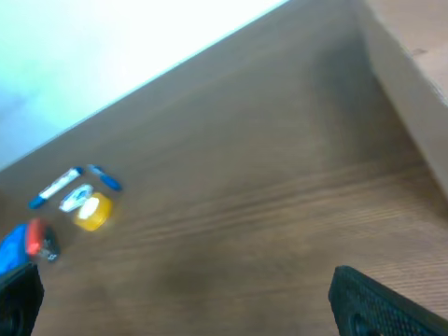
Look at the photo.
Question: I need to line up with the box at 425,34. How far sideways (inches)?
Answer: 9 inches to the right.

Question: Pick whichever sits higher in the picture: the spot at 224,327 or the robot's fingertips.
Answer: The robot's fingertips are higher in the picture.

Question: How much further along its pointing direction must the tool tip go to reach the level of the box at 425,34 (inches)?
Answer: 9 inches or so.

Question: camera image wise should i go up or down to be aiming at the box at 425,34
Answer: Up from the camera's view.

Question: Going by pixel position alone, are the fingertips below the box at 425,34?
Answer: Yes.

